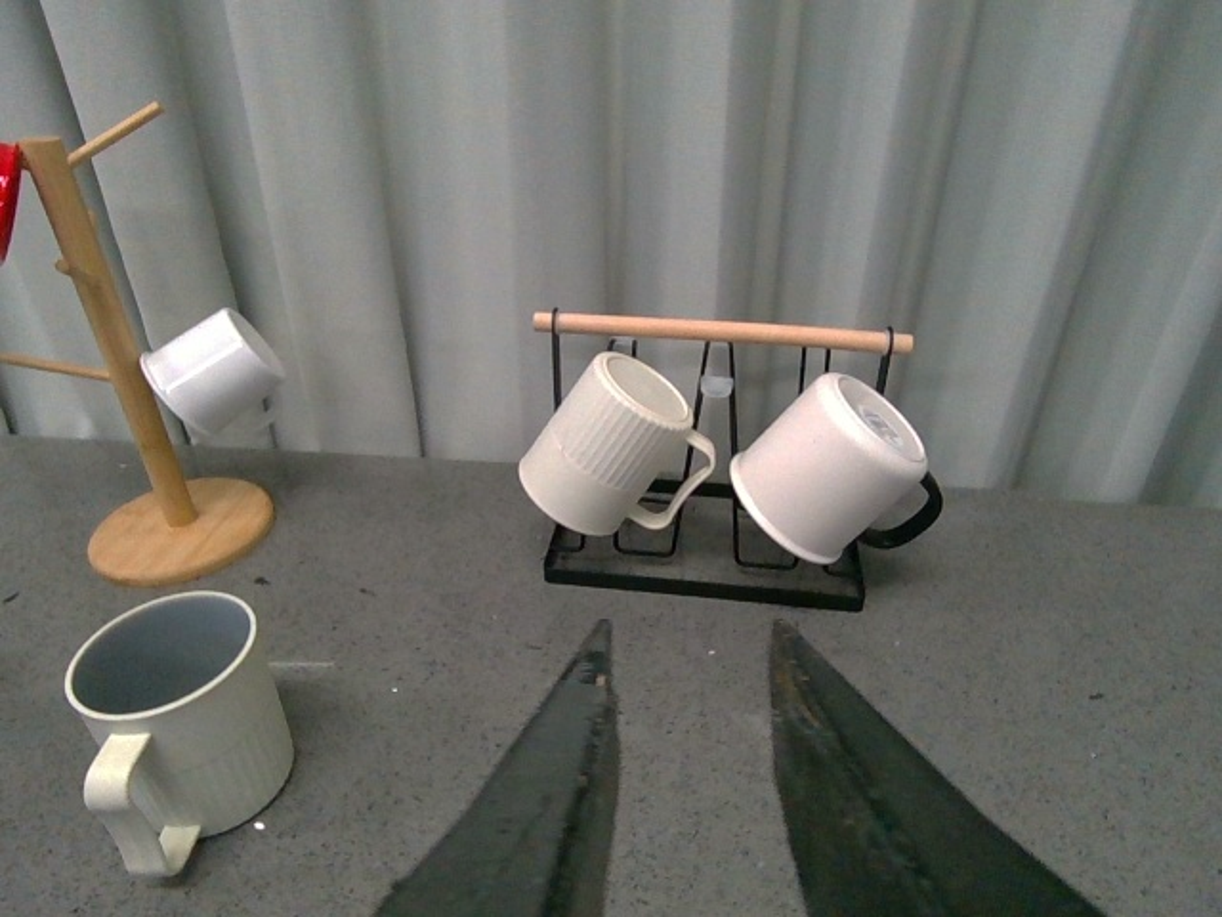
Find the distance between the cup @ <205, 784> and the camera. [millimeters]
353
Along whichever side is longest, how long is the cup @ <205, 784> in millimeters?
117
